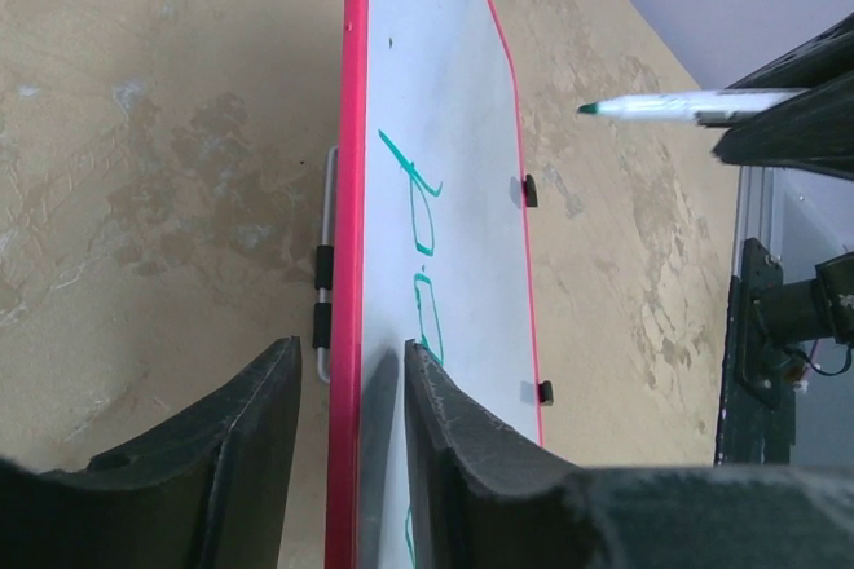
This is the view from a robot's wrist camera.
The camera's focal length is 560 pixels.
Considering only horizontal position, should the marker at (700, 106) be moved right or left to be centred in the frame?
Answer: Left.
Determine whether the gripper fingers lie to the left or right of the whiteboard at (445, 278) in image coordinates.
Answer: Left.
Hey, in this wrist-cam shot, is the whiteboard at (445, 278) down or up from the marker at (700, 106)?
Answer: Down.
